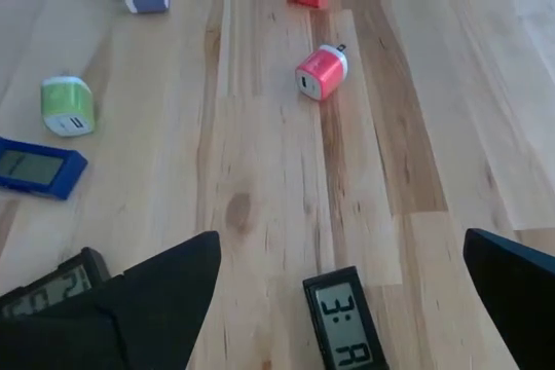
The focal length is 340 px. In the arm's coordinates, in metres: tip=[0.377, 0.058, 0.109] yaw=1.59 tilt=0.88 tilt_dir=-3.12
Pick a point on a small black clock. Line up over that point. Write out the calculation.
Small black clock: at (336, 334)
Where the gripper would land: (338, 302)
Error right in the image ≈ -0.001 m
Error up in the image ≈ -0.018 m
Image right, in the arm's axes = (cos(yaw), sin(yaw)) = (cos(1.59), sin(1.59)) = (-0.019, 1.000)
Image up, in the arm's axes = (-sin(yaw), cos(yaw)) = (-1.000, -0.019)
Move = error right * image right + error up * image up = -0.001 * (-0.019, 1.000) + (-0.018) * (-1.000, -0.019) = (0.018, -0.001) m
New position = tip + move = (0.377, 0.058) + (0.018, -0.001) = (0.395, 0.057) m
Distance to move = sqrt(0.018^2 + (-0.001)^2) = 0.018 m
Already lined up (within 0.02 m)? 0.018 < 0.02, so yes
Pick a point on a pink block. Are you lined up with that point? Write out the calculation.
Pink block: at (320, 71)
Where the gripper would land: (338, 302)
Error right in the image ≈ -0.011 m
Error up in the image ≈ 0.173 m
Image right, in the arm's axes = (cos(yaw), sin(yaw)) = (cos(1.59), sin(1.59)) = (-0.019, 1.000)
Image up, in the arm's axes = (-sin(yaw), cos(yaw)) = (-1.000, -0.019)
Move = error right * image right + error up * image up = -0.011 * (-0.019, 1.000) + 0.173 * (-1.000, -0.019) = (-0.173, -0.014) m
New position = tip + move = (0.377, 0.058) + (-0.173, -0.014) = (0.204, 0.044) m
Distance to move = sqrt((-0.173)^2 + (-0.014)^2) = 0.174 m
Lined up (within 0.02 m)? 0.174 >= 0.02, so no
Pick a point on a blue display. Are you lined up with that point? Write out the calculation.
Blue display: at (29, 168)
Where the gripper would land: (338, 302)
Error right in the image ≈ -0.218 m
Error up in the image ≈ 0.088 m
Image right, in the arm's axes = (cos(yaw), sin(yaw)) = (cos(1.59), sin(1.59)) = (-0.019, 1.000)
Image up, in the arm's axes = (-sin(yaw), cos(yaw)) = (-1.000, -0.019)
Move = error right * image right + error up * image up = -0.218 * (-0.019, 1.000) + 0.088 * (-1.000, -0.019) = (-0.084, -0.220) m
New position = tip + move = (0.377, 0.058) + (-0.084, -0.220) = (0.293, -0.162) m
Distance to move = sqrt((-0.084)^2 + (-0.220)^2) = 0.235 m
Lined up (within 0.02 m)? 0.235 >= 0.02, so no
